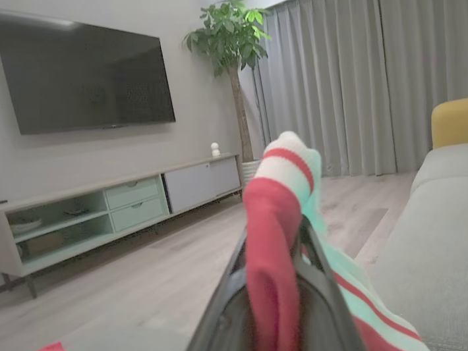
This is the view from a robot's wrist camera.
The TV width? 0.72m
At what distance from the camera does the tall potted plant appear? 3.15m
